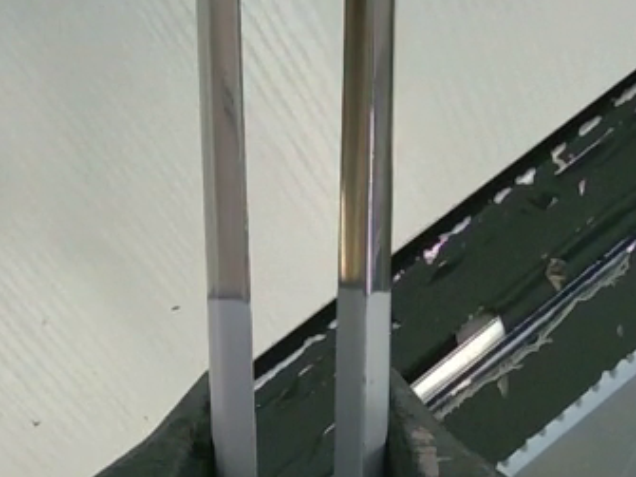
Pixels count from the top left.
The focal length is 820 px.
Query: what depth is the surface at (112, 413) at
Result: 28.8cm
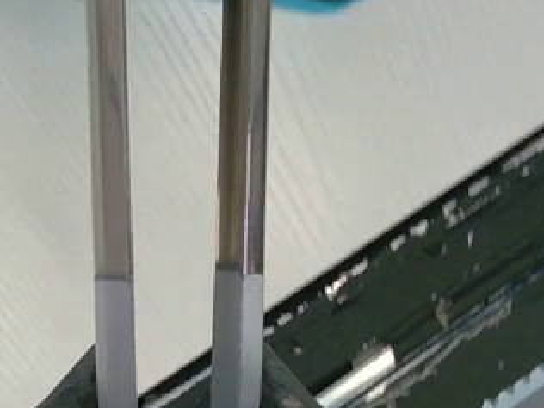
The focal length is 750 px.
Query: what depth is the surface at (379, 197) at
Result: 33.6cm
